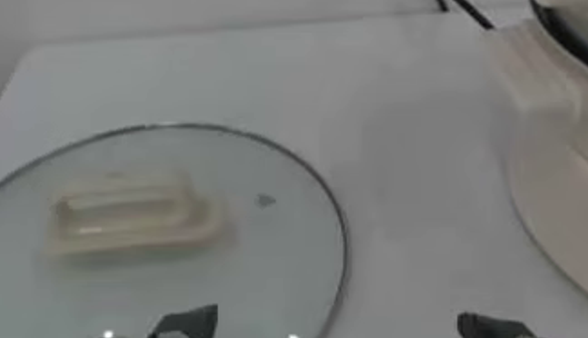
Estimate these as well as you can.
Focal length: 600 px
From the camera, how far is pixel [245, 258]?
40.1 centimetres from the camera.
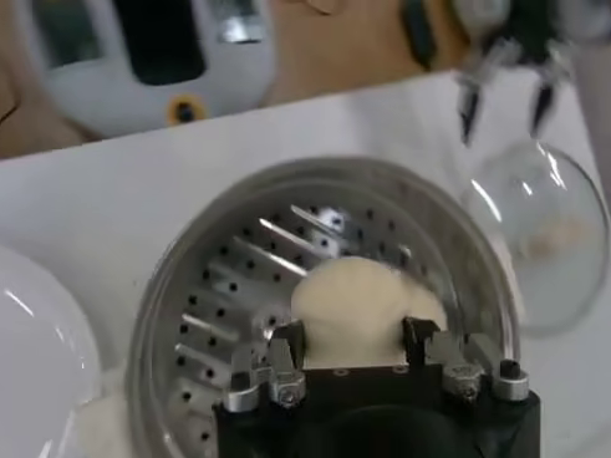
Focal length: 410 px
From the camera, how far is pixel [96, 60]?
92.8 centimetres from the camera.
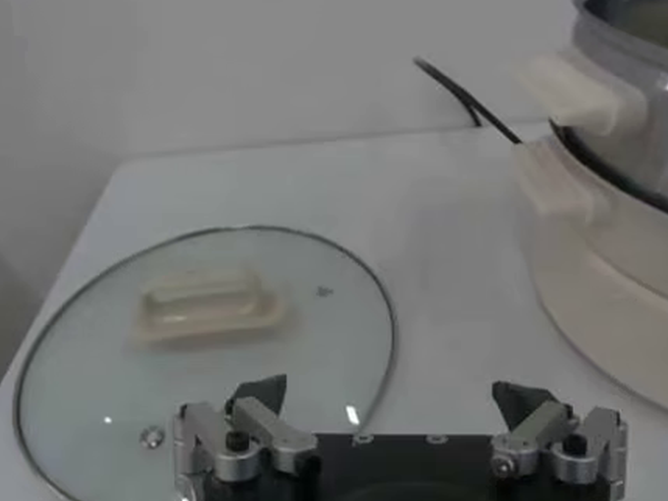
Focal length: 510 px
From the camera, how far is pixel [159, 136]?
64.3 centimetres from the camera.
